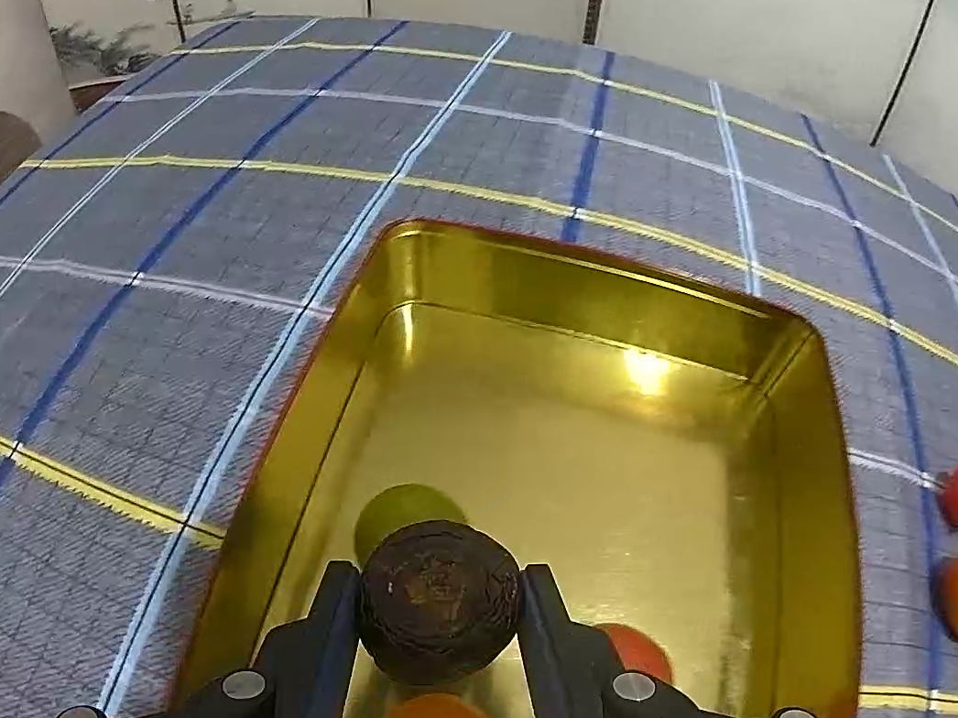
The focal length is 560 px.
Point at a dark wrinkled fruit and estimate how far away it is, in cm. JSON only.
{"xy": [440, 603], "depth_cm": 10.7}
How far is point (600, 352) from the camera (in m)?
0.228
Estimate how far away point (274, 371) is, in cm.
22.4
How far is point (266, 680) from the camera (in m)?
0.076
